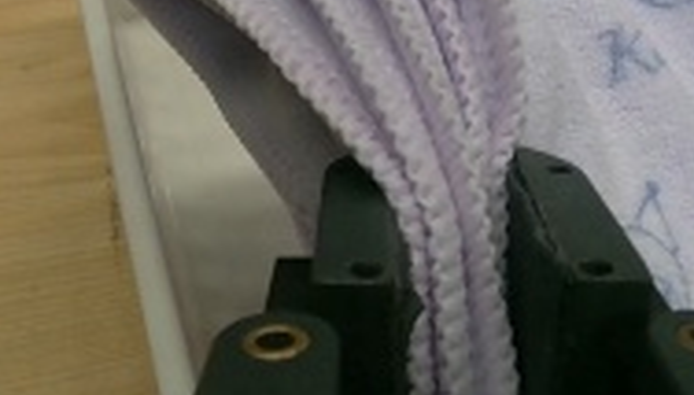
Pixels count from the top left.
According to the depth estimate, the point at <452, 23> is 10.3cm from the camera.
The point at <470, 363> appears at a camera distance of 9.2cm.
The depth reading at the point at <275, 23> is 9.3cm.
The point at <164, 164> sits 26.0cm from the camera.
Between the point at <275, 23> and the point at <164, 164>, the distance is 17.5cm.
